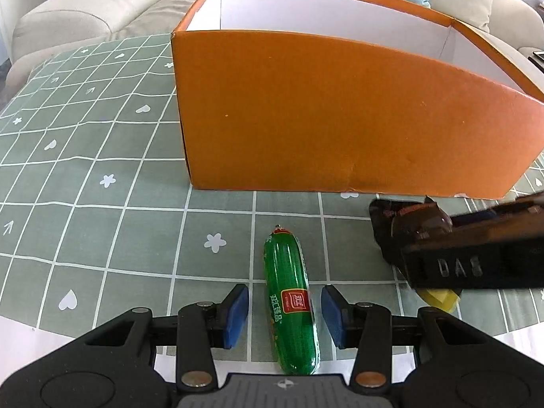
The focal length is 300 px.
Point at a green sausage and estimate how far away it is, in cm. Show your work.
Location: (290, 307)
Endpoints: (268, 304), (309, 297)
Apparent size = √((309 − 268)² + (304 − 297)²) = 42 px
True size ≈ 2.1 cm
Depth = focal length × true size / apparent size = 300 × 2.1 / 42 = 15.0 cm
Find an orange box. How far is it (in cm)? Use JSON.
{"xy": [343, 116], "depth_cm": 16.0}
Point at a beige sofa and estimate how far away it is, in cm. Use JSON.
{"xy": [97, 1], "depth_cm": 41.0}
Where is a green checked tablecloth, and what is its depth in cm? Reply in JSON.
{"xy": [65, 156], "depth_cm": 21.4}
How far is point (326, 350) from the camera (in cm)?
15.6
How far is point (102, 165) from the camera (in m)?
0.21
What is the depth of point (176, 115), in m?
0.25
